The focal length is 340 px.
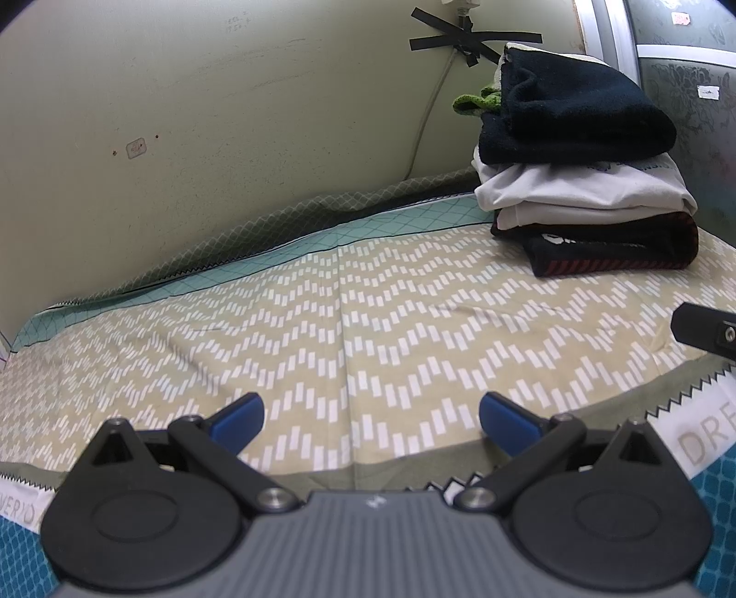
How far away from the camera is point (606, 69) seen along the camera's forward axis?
9.23 inches

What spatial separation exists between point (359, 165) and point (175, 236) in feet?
0.98

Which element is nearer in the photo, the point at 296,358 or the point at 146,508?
the point at 146,508

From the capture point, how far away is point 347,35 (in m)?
0.37

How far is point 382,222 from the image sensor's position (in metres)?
0.43

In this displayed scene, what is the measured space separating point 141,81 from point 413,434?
22.13 inches

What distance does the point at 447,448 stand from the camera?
151 millimetres

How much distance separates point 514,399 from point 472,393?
2.4 centimetres

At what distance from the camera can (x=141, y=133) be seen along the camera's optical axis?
36.5 centimetres

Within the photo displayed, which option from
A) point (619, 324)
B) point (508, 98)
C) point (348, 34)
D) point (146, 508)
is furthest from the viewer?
point (348, 34)

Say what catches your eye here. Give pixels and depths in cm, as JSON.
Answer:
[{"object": "bed", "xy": [322, 295], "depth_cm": 30.8}]

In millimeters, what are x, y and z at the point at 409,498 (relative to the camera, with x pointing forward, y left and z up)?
(56, -7, -33)

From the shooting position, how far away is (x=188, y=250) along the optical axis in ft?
1.52

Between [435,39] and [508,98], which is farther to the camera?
[435,39]

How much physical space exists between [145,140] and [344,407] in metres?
0.48

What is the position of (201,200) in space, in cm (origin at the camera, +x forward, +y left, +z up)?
(43.9, 25.2, 16.9)

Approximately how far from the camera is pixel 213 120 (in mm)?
390

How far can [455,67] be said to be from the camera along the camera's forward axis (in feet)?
1.36
